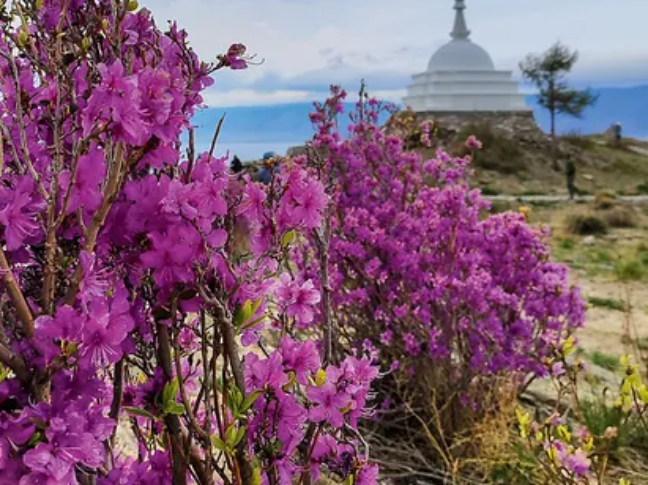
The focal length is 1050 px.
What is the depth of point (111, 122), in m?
2.994
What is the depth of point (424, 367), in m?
4.208
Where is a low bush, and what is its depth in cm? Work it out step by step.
Pixel: (432, 273)
Edge pixels: (316, 112), (508, 386)
Size in pixels = √((508 − 316)² + (386 − 112)²) = 335 px
Physical size ≈ 138.1 cm
Depth = focal length × physical size / size in pixels = 1050 × 138.1 / 335 = 432.9 cm
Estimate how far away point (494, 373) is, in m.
4.230
